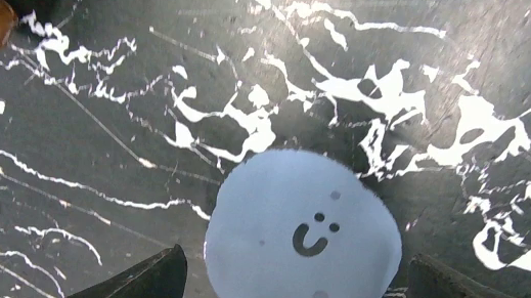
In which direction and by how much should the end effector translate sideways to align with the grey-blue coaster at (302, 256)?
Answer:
right: 0.3 centimeters
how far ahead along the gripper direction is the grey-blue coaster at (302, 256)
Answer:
1.4 centimeters
